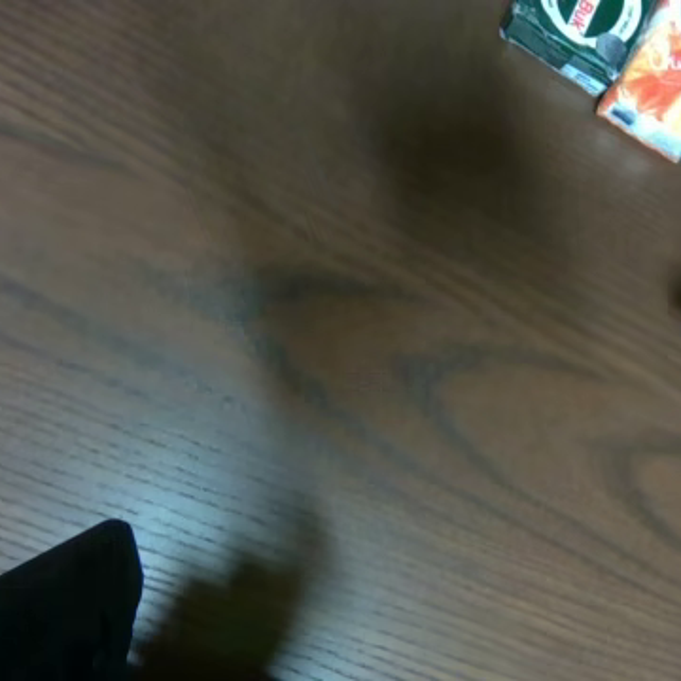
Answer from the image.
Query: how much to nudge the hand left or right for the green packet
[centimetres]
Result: 7.2 centimeters to the right
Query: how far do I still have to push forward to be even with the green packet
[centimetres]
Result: about 25.6 centimeters
